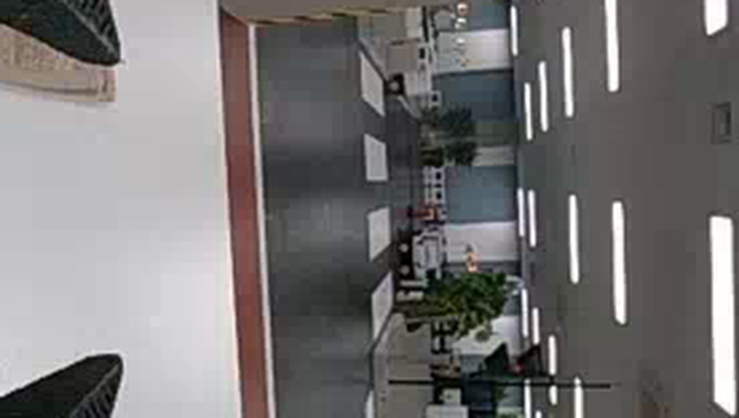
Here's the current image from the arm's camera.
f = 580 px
Which of the surface at (x=732, y=116) or the surface at (x=41, y=92) is the shorter distance from the camera?
[A] the surface at (x=41, y=92) [B] the surface at (x=732, y=116)
[A] the surface at (x=41, y=92)
How far does the camera sit from the surface at (x=665, y=255)?
[A] 7.68 m [B] 4.93 m
[B] 4.93 m
How far is the surface at (x=381, y=301) from me, looking through this camera?
[A] 7.78 m [B] 3.82 m [C] 15.84 m
[A] 7.78 m
